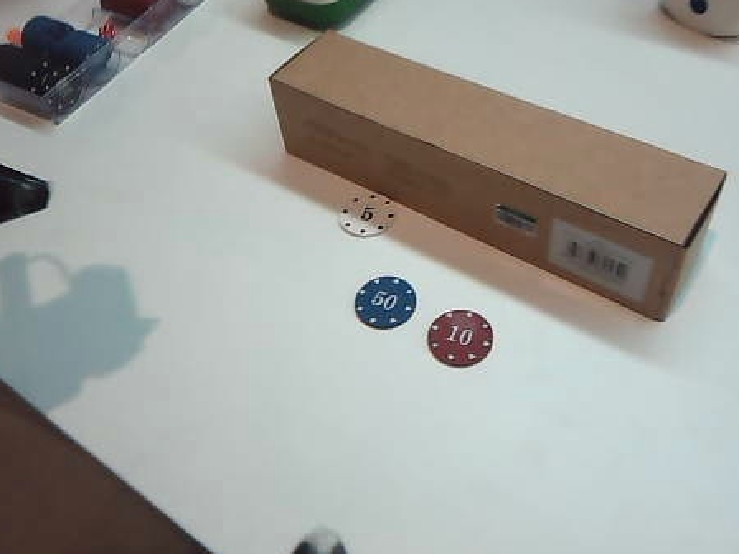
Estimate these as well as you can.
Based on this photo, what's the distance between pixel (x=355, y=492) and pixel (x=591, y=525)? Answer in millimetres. Roughly 119 mm
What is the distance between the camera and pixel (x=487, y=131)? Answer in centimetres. Roughly 45.2 cm
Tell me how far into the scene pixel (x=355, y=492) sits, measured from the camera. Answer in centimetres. Roughly 39.6 cm
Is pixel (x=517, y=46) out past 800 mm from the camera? No
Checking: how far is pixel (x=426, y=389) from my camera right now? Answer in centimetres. Roughly 42.6 cm
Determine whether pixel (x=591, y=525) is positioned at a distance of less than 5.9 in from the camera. No
